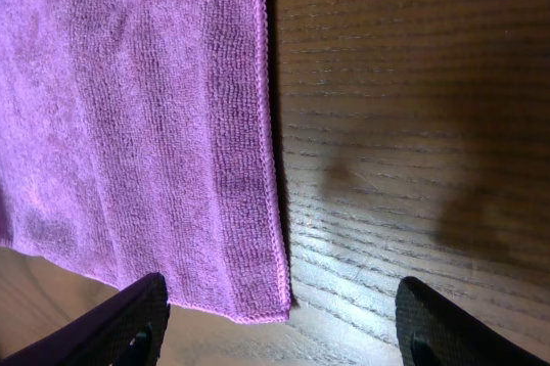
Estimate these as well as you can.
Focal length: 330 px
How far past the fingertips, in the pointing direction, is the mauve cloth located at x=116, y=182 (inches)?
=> Roughly 3.7 in.
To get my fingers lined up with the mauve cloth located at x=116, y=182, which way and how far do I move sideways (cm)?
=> Left 9.1 cm.
